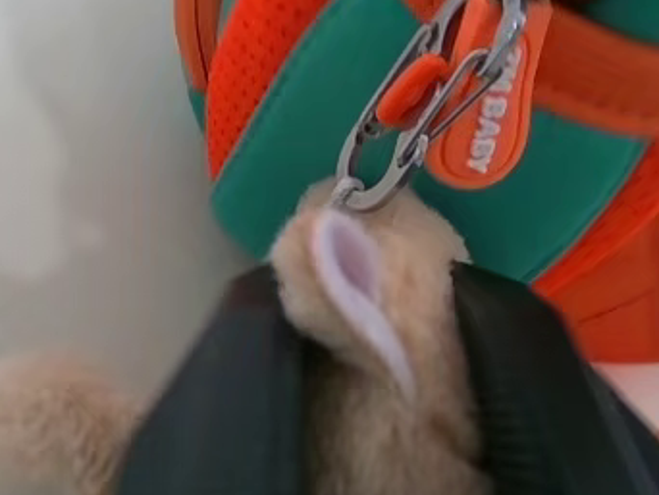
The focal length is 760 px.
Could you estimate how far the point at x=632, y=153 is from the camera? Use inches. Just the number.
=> 3.7
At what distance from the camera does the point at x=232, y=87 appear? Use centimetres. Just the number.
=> 11.2
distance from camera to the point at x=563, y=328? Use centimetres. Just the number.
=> 7.5
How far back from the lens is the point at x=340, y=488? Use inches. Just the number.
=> 2.7
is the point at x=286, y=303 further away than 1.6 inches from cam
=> Yes
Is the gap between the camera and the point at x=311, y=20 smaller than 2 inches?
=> No
